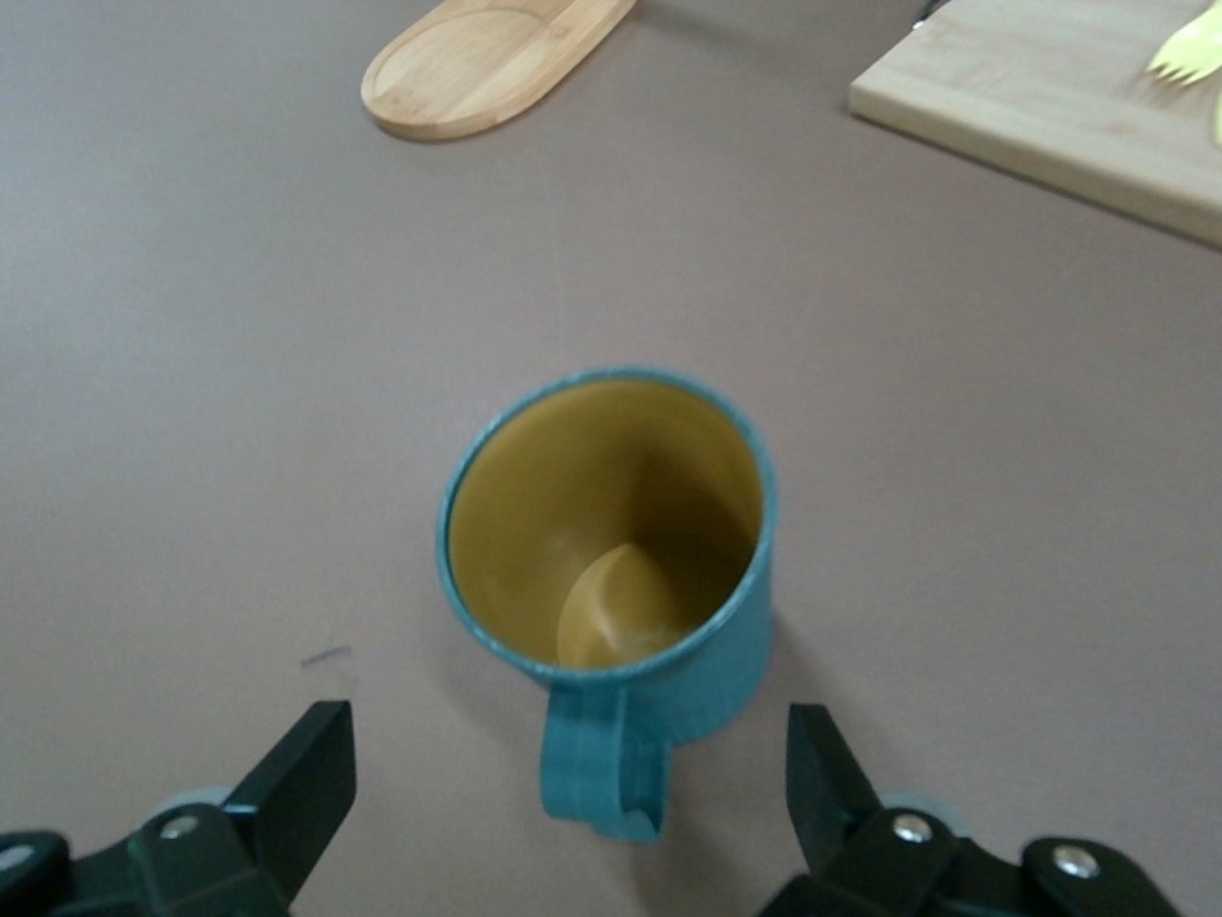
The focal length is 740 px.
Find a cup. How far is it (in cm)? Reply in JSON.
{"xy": [608, 520], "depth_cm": 25.8}
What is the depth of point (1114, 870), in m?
0.093
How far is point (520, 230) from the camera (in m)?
0.388
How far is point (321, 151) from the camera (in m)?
0.467
